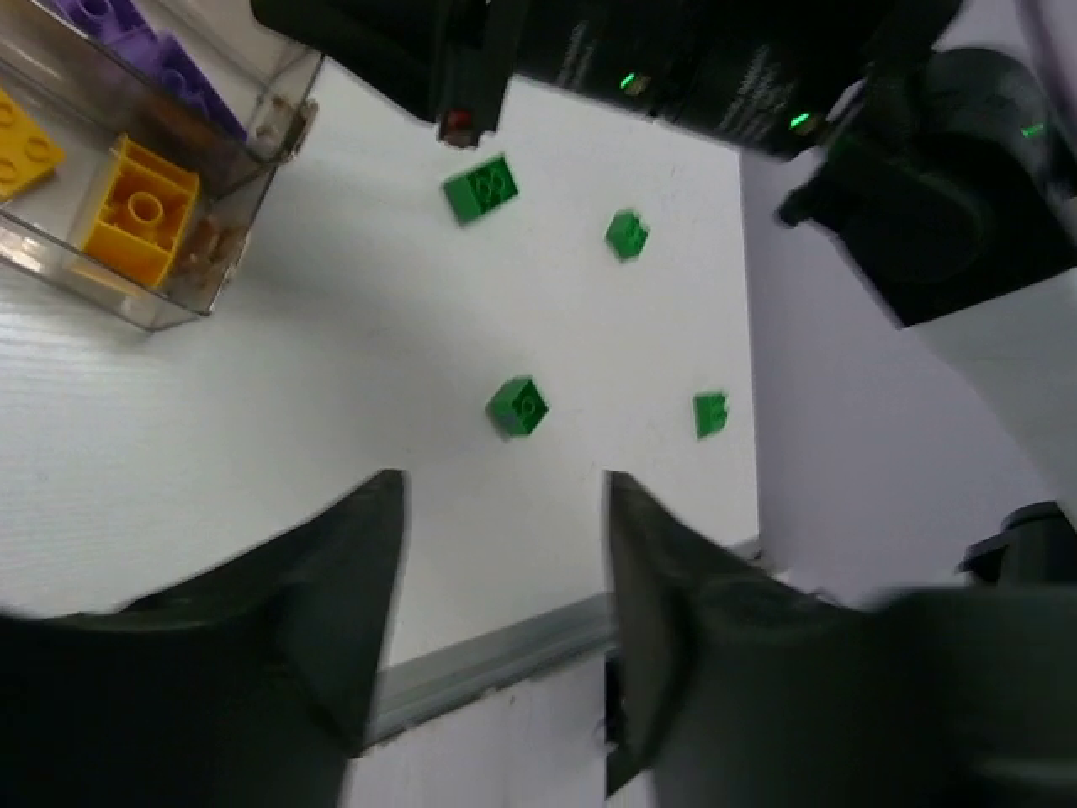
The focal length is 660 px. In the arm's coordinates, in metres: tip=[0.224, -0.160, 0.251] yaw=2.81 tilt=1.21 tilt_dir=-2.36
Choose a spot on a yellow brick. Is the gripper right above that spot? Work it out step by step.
Yellow brick: pixel (31, 155)
Spot straight below the gripper: (129, 484)
Offset right in the image ≈ -0.053 m
Offset up in the image ≈ 0.133 m
Image right, in the arm's axes = (cos(yaw), sin(yaw)) = (cos(2.81), sin(2.81)) = (-0.946, 0.326)
Image up, in the arm's axes = (-sin(yaw), cos(yaw)) = (-0.326, -0.946)
Move = offset right × image right + offset up × image up = -0.053 × (-0.946, 0.326) + 0.133 × (-0.326, -0.946) = (0.007, -0.143) m
Goal = tip + move = (0.224, -0.160) + (0.007, -0.143) = (0.231, -0.303) m
Length of the move = √(0.007² + (-0.143)²) = 0.143 m
Lined up (within 0.02 m)? 0.143 ≥ 0.02, so no
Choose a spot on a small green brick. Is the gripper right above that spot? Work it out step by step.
Small green brick: pixel (517, 408)
Spot straight below the gripper: (129, 484)
Offset right in the image ≈ 0.242 m
Offset up in the image ≈ 0.055 m
Image right, in the arm's axes = (cos(yaw), sin(yaw)) = (cos(2.81), sin(2.81)) = (-0.946, 0.326)
Image up, in the arm's axes = (-sin(yaw), cos(yaw)) = (-0.326, -0.946)
Move = offset right × image right + offset up × image up = 0.242 × (-0.946, 0.326) + 0.055 × (-0.326, -0.946) = (-0.247, 0.027) m
Goal = tip + move = (0.224, -0.160) + (-0.247, 0.027) = (-0.023, -0.133) m
Length of the move = √((-0.247)² + 0.027²) = 0.248 m
Lined up (within 0.02 m)? 0.248 ≥ 0.02, so no
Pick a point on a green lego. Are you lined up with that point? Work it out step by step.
Green lego: pixel (480, 189)
Spot straight below the gripper: (129, 484)
Offset right in the image ≈ 0.200 m
Offset up in the image ≈ 0.205 m
Image right, in the arm's axes = (cos(yaw), sin(yaw)) = (cos(2.81), sin(2.81)) = (-0.946, 0.326)
Image up, in the arm's axes = (-sin(yaw), cos(yaw)) = (-0.326, -0.946)
Move = offset right × image right + offset up × image up = 0.200 × (-0.946, 0.326) + 0.205 × (-0.326, -0.946) = (-0.256, -0.129) m
Goal = tip + move = (0.224, -0.160) + (-0.256, -0.129) = (-0.032, -0.289) m
Length of the move = √((-0.256)² + (-0.129)²) = 0.287 m
Lined up (within 0.02 m)? 0.287 ≥ 0.02, so no
